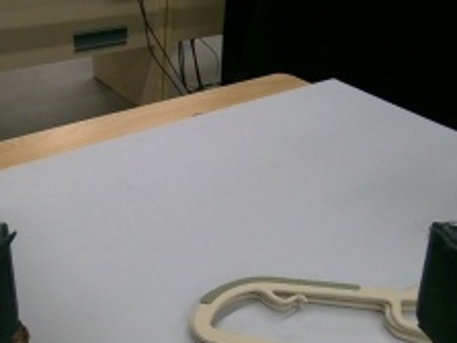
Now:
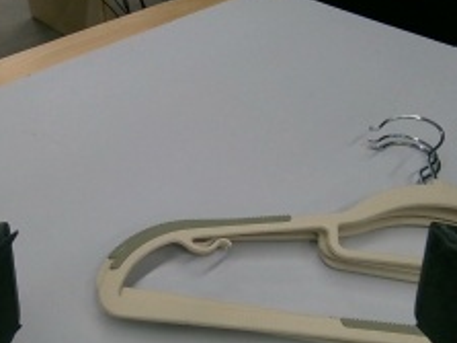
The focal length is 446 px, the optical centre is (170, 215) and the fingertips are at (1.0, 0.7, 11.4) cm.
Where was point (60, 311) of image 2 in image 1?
[156, 336]
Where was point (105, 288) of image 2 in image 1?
[197, 318]
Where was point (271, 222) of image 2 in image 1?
[342, 288]
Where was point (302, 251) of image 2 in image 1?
[369, 319]
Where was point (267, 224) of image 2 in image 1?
[338, 290]
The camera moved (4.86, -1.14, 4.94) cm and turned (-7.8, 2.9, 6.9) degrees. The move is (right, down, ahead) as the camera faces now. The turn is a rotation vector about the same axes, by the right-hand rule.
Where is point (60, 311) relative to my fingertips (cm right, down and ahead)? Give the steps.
Same point in image 1: (156, 336)
Lens distortion: small
With the camera's turn undone = (156, 336) rotated by (7.8, -2.9, -6.9) degrees = (145, 275)
Disparity in x = 145 - 60 = 85 px
Pixels from centre = 145 - 170 = -25 px
Depth = (focal length × move right - pixels from centre × move ahead) / disparity = (446 × 4.86 - (-25) × 4.94) / 85 = (2167.56 - (-123.5)) / 85 = 2291.06 / 85 = 27.0 cm
Right of the camera = (x - centre x) × depth / focal length = (60 - 170) × 27.0 / 446 = -6.7 cm
Down from the camera = (y - centre y) × depth / focal length = (311 - 215) × 27.0 / 446 = 5.8 cm
Offset = (right, down, depth) - fingertips = (-6.7, 5.8, 27.0) - (1.0, 0.7, 11.4) = (-7.7, 5.1, 15.6) cm
Between the fingers? no
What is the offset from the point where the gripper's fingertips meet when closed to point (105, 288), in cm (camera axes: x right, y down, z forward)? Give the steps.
Same point in image 1: (197, 318)
Lens distortion: small
With the camera's turn undone = (197, 318) rotated by (7.8, -2.9, -6.9) degrees = (182, 253)
Disparity in x = 182 - 105 = 77 px
Pixels from centre = 182 - 170 = 12 px
Depth = (focal length × move right - pixels from centre × move ahead) / disparity = (446 × 4.86 - 12 × 4.94) / 77 = (2167.56 - 59.28) / 77 = 2108.28 / 77 = 27.4 cm
Right of the camera = (x - centre x) × depth / focal length = (105 - 170) × 27.4 / 446 = -4.0 cm
Down from the camera = (y - centre y) × depth / focal length = (288 - 215) × 27.4 / 446 = 4.5 cm
Offset = (right, down, depth) - fingertips = (-4.0, 4.5, 27.4) - (1.0, 0.7, 11.4) = (-5.0, 3.8, 16.0) cm
Between the fingers? no
